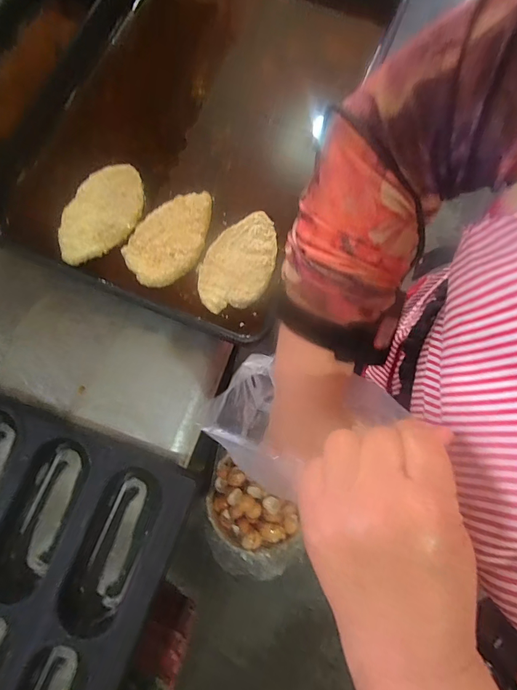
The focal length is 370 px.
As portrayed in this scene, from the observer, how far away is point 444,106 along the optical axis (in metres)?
0.188

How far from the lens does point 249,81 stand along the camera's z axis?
2.443 ft

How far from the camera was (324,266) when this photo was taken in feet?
0.810

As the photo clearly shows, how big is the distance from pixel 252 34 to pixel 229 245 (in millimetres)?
483

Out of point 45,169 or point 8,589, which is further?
point 45,169

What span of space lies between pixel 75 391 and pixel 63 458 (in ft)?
0.285

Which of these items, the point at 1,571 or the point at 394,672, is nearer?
the point at 394,672

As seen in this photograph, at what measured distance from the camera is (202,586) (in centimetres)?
114.6

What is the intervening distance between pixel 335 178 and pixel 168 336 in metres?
0.350

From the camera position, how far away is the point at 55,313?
0.521m

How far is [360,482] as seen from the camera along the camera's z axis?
0.577 ft

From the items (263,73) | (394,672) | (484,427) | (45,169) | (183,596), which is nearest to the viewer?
(394,672)

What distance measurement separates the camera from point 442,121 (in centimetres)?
19.1

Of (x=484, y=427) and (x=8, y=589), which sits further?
(x=8, y=589)

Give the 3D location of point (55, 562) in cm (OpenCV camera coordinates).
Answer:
(-24.8, 26.6, 45.1)

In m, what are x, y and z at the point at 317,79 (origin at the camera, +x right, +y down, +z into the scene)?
(0.114, -0.513, 0.714)

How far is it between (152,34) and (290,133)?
31.6 centimetres

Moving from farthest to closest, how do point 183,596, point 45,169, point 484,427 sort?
point 183,596 > point 45,169 > point 484,427

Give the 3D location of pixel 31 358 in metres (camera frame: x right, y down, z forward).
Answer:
(-0.312, 0.018, 0.506)

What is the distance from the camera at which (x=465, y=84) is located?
18.0 cm

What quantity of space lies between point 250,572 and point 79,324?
740mm

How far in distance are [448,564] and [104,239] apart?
48.1cm

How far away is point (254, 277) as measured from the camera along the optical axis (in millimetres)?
469
